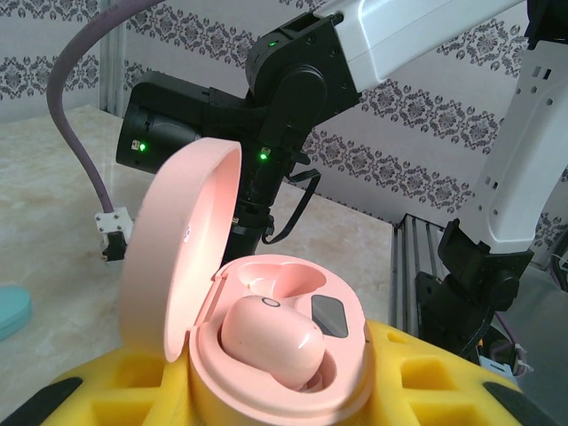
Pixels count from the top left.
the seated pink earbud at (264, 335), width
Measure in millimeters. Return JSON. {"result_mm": 13}
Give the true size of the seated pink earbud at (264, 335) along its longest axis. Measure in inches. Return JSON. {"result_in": 0.8}
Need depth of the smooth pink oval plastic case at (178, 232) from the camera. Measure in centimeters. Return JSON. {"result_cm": 5.5}
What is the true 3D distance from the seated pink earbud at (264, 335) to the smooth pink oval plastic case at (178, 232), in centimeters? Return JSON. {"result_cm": 2.7}
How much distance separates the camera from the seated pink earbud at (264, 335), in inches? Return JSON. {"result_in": 2.6}
